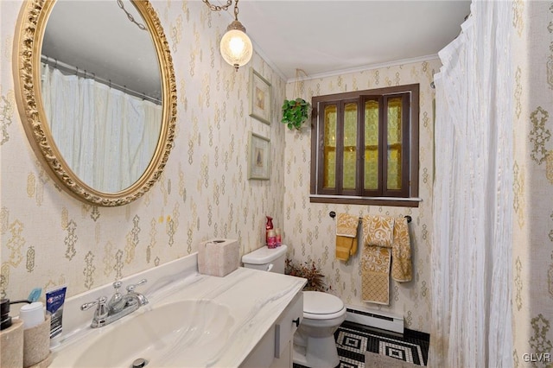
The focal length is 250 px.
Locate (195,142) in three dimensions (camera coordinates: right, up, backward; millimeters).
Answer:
(-441, 224, -1355)

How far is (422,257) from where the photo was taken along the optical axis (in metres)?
2.12

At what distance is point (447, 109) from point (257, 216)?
1.50 meters

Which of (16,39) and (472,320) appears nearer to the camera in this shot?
(16,39)

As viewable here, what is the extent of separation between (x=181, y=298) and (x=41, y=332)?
46 cm

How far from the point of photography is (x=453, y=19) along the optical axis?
166 centimetres

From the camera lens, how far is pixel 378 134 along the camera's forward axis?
7.55 feet

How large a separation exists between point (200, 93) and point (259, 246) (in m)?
1.25

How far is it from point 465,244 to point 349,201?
1202 millimetres

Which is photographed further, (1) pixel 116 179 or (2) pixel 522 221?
(1) pixel 116 179

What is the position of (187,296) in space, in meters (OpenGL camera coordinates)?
(-0.38, -0.47, -1.04)

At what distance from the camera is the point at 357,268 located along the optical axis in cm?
234

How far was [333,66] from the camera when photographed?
2.33 metres

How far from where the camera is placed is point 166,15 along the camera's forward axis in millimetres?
1148

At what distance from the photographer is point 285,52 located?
6.84 feet

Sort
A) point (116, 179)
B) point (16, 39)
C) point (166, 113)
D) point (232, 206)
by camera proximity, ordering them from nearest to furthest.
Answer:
1. point (16, 39)
2. point (116, 179)
3. point (166, 113)
4. point (232, 206)

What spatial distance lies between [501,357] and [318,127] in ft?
6.93

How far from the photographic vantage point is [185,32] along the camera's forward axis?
1.26 meters

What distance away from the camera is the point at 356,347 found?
1978mm

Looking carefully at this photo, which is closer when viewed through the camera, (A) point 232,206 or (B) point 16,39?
(B) point 16,39

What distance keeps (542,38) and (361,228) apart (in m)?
1.95

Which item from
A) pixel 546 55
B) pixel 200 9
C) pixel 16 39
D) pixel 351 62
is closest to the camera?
pixel 546 55

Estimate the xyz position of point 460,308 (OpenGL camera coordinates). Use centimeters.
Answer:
(88, -60, -119)
